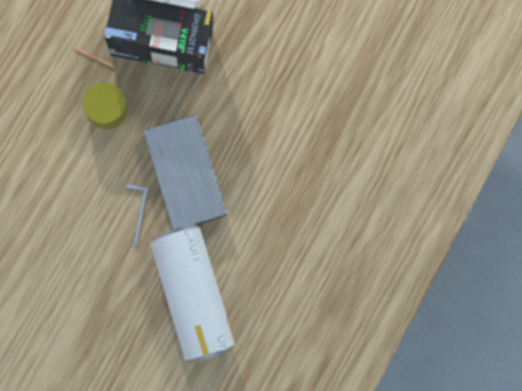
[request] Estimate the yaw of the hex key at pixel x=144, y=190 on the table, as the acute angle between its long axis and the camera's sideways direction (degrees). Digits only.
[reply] 80
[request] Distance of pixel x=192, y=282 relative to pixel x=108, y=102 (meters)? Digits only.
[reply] 0.208
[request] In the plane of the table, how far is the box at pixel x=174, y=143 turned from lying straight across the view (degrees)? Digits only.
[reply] 73
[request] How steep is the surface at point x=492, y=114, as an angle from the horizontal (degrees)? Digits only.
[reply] 0
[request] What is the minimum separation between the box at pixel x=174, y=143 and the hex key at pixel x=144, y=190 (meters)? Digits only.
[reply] 0.012
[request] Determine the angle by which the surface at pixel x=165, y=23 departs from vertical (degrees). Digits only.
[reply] 90
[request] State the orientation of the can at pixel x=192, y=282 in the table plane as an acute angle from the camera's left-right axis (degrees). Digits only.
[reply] 73
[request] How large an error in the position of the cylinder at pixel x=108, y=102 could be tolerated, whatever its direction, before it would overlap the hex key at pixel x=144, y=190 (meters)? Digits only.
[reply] 0.062
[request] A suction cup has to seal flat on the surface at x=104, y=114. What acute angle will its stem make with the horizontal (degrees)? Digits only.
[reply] 90
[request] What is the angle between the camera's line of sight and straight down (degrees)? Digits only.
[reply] 7
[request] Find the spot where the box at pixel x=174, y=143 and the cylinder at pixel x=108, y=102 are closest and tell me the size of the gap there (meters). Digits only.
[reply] 0.026
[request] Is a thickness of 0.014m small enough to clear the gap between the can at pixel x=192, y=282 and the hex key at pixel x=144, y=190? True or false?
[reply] true
